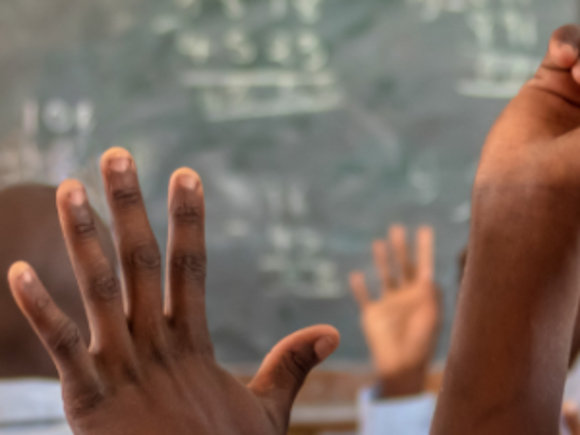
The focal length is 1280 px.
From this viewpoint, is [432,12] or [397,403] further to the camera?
[432,12]

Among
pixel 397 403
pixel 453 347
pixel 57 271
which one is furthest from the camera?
pixel 397 403

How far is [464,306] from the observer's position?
1087mm

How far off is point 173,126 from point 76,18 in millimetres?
355

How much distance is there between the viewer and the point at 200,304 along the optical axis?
0.85 metres

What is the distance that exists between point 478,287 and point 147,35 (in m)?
2.10

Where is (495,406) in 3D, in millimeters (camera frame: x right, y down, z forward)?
(163, 150, 1047)

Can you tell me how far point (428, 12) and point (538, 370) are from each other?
2.11m

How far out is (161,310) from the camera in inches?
33.0

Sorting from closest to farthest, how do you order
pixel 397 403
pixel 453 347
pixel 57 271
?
pixel 453 347, pixel 57 271, pixel 397 403

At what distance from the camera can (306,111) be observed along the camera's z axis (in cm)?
307

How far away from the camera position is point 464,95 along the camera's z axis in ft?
10.1

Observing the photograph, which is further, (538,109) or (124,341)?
(538,109)

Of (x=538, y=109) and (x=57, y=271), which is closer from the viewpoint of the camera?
(x=538, y=109)

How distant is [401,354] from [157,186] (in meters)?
0.96

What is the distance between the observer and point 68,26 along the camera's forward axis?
3.05 m

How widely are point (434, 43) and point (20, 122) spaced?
39.9 inches

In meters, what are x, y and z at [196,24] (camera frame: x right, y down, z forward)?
(-0.23, -0.47, 3.06)

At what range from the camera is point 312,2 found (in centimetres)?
307

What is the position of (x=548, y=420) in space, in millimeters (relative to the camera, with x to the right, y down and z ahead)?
(207, 163, 1065)

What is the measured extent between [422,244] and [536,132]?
111cm

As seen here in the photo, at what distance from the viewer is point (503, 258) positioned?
1081 millimetres

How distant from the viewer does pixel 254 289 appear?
3.06 meters
